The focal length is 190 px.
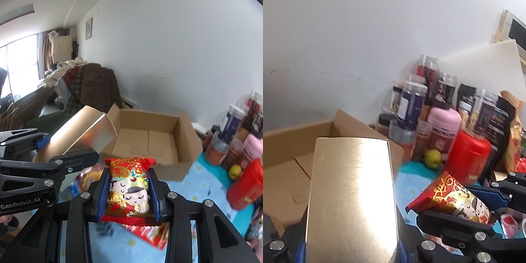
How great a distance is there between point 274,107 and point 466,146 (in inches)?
27.83

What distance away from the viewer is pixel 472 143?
0.43 meters

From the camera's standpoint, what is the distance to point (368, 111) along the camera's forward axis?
2.274 feet

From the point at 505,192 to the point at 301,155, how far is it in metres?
0.45

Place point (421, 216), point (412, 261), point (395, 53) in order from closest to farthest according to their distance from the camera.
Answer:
1. point (412, 261)
2. point (421, 216)
3. point (395, 53)

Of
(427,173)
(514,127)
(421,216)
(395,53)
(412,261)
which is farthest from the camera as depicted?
(395,53)

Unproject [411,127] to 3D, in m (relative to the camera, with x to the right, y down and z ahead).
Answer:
(0.043, -0.010, 0.494)

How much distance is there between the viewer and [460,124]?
578mm

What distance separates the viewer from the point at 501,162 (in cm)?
51.3

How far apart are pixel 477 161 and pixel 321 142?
417 mm

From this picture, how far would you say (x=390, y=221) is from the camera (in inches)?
3.40

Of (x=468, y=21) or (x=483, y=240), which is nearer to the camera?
(x=483, y=240)

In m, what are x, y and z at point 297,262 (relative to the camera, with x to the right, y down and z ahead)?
(-0.037, 0.053, 0.058)

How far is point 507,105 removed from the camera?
0.47 meters

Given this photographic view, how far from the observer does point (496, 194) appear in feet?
0.42

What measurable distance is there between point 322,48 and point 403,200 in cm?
54.8

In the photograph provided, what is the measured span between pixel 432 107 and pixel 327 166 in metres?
0.53

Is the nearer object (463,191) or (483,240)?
(483,240)

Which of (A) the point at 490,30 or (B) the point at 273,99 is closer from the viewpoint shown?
(A) the point at 490,30

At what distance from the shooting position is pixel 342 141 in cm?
11.1

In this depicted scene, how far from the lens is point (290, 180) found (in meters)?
0.36

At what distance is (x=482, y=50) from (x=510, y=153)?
0.35m

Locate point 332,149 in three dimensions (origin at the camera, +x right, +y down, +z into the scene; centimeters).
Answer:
(-3.4, 1.0, 10.2)
